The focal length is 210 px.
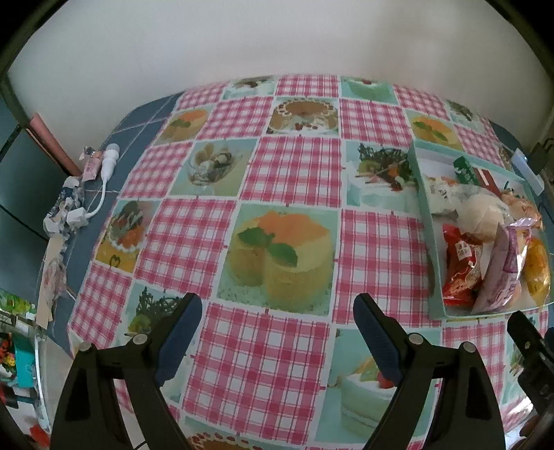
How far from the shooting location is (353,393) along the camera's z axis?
0.139 metres

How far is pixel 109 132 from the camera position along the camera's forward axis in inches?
24.43

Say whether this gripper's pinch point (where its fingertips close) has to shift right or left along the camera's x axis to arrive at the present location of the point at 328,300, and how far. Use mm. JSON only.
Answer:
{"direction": "right", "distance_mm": 48}

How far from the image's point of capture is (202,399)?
14.9 cm

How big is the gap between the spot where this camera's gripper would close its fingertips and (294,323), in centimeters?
6.8

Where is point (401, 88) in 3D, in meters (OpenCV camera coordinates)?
(0.264, -0.316, 0.307)

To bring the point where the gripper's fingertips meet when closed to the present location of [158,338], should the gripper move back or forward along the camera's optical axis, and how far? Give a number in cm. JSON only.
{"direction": "back", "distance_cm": 6.3}

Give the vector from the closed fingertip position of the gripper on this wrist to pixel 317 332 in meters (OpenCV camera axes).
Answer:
(0.037, 0.049, 0.044)

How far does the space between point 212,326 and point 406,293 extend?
0.630 feet

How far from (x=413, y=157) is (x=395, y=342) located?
245mm

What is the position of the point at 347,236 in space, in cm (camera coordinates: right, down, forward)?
(7.2, -0.1, 20.9)

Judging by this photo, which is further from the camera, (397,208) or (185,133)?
(185,133)

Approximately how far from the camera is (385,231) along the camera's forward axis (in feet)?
0.672

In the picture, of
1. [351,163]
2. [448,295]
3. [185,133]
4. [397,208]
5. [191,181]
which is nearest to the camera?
[448,295]

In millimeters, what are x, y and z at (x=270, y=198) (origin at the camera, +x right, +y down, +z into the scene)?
(-7, -46, 244)

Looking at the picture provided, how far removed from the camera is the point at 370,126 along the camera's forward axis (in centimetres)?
27.8

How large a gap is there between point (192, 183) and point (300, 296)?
210 millimetres

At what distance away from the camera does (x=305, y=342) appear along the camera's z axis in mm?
171

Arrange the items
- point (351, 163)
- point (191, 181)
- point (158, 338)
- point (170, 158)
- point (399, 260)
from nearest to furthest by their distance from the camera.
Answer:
point (158, 338)
point (399, 260)
point (351, 163)
point (191, 181)
point (170, 158)

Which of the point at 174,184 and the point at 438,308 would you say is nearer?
the point at 438,308

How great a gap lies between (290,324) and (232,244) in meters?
0.102

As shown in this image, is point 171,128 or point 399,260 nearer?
point 399,260

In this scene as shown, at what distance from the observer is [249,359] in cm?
16.9

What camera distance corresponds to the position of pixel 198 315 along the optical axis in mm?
99

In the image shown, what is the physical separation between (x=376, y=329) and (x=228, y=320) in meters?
0.148

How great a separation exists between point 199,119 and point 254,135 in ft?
0.486

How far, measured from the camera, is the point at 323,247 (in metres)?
0.208
